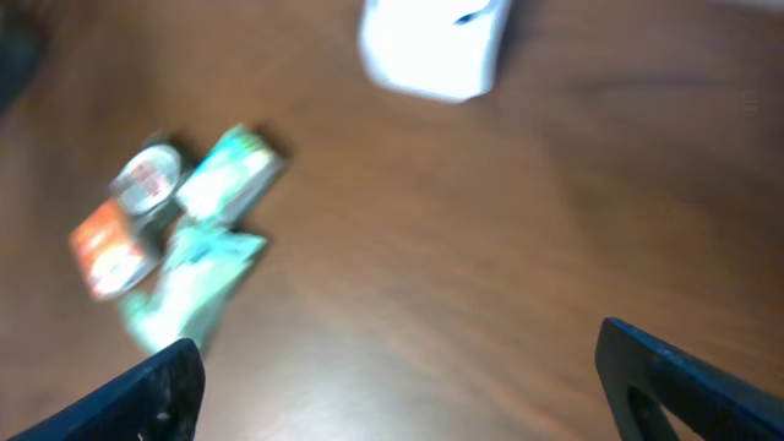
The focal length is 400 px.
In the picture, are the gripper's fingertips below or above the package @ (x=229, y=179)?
below
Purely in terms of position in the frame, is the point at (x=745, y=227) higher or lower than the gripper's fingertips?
higher
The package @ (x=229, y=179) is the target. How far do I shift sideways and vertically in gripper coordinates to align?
left 13.2 cm, down 3.4 cm
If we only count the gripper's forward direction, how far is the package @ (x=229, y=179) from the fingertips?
approximately 23.6 cm
